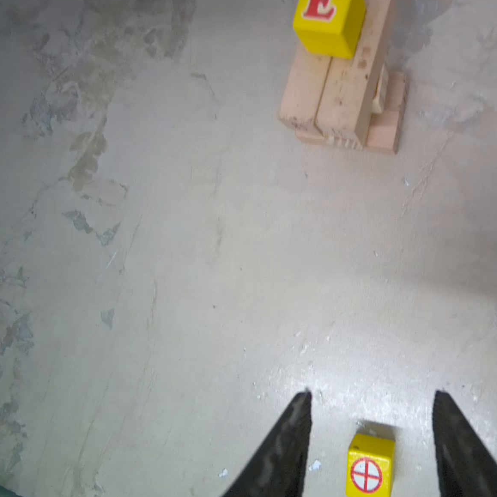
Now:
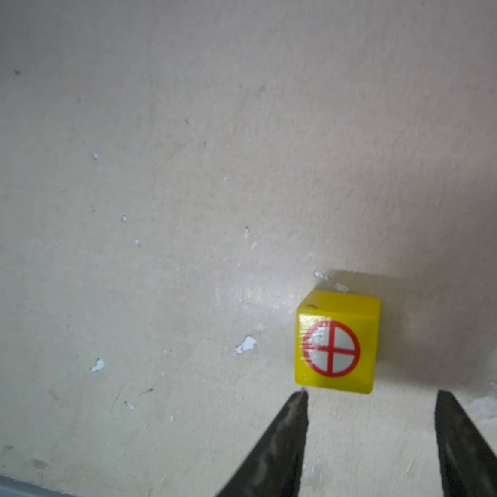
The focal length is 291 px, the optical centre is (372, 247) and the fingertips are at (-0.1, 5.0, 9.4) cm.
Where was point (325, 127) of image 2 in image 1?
[364, 343]
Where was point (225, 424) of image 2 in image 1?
out of view
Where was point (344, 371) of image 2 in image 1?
[373, 490]
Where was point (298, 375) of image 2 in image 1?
[347, 490]
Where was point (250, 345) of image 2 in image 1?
[317, 466]
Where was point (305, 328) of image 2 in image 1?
[352, 461]
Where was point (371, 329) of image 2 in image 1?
[389, 465]
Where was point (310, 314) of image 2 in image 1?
[355, 452]
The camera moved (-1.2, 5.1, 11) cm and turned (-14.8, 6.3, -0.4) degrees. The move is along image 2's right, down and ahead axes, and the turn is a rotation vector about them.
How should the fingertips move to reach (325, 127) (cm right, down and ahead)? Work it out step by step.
In image 1: (364, 343)
Lens distortion: small, but non-square pixels can throw off triangulation
Depth ≈ 10.9 cm
Right of the camera ≈ -1.7 cm
Down from the camera ≈ -4.2 cm
From the fingertips = (right, down, depth) − fingertips = (-1.7, -4.2, 10.9) − (-0.1, 5.0, 9.4) = (-1.6, -9.2, 1.5) cm
Would closing now pinch that exact spot? no
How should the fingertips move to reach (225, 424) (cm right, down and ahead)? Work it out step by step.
In image 1: out of view, so can't triangulate
Depth ≈ 14.0 cm
Right of the camera ≈ -7.0 cm
Down from the camera ≈ 8.0 cm
From the fingertips = (right, down, depth) − fingertips = (-7.0, 8.0, 14.0) − (-0.1, 5.0, 9.4) = (-6.9, 3.0, 4.6) cm
Would closing now pinch that exact spot? no
